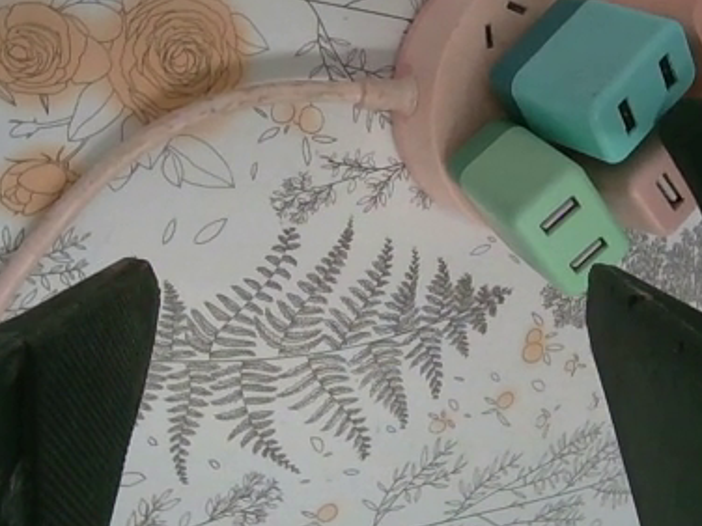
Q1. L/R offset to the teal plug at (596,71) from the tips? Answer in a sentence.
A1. The arm's lateral step to align the jaws with the teal plug at (596,71) is 66mm to the right.

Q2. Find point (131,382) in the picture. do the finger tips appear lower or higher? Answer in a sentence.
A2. In the picture, the finger tips appear higher than point (131,382).

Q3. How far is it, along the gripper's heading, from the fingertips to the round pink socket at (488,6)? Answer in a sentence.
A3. The fingertips would come level with the round pink socket at (488,6) after a forward move of 118mm.

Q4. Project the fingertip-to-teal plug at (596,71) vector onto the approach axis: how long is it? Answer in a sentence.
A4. The along-axis distance from the fingertips to the teal plug at (596,71) works out to 81mm.

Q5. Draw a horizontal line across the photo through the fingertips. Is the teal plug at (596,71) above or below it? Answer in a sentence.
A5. In the photo, the teal plug at (596,71) is above the fingertips.

